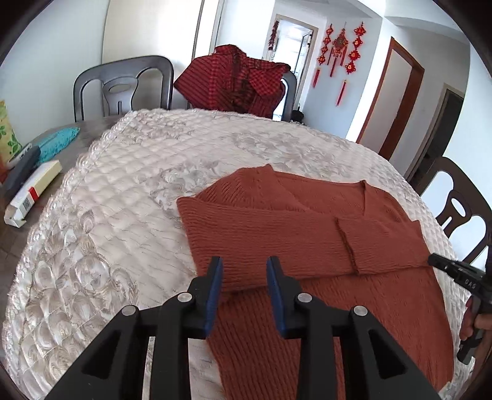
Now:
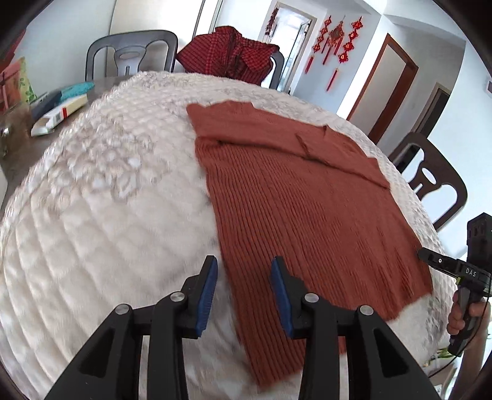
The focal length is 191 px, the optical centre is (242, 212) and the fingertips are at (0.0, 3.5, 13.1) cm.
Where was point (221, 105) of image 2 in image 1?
[231, 181]
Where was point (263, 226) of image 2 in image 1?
out of view
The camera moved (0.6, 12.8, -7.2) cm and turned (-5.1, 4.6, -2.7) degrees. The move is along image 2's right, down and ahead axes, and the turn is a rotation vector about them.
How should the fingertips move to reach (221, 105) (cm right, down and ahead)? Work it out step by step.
Same point in image 1: (231, 181)
Lens distortion: too large to triangulate
Estimated depth ≈ 27.7 cm
Right of the camera ≈ -3.5 cm
Down from the camera ≈ -17.8 cm
From the fingertips = (right, down, depth) - fingertips = (-3.5, -17.8, 27.7) - (0.0, 3.5, 13.1) = (-3.5, -21.3, 14.6) cm
Between the fingers? no
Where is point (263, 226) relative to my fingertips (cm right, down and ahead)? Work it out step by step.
Same point in image 1: out of view, so can't triangulate
Estimated depth ≈ 15.1 cm
Right of the camera = (x - centre x) × depth / focal length = (263 - 242) × 15.1 / 191 = 1.7 cm
Down from the camera = (y - centre y) × depth / focal length = (226 - 212) × 15.1 / 191 = 1.1 cm
From the fingertips = (right, down, depth) - fingertips = (1.7, 1.1, 15.1) - (0.0, 3.5, 13.1) = (1.7, -2.4, 2.0) cm
Between the fingers? no
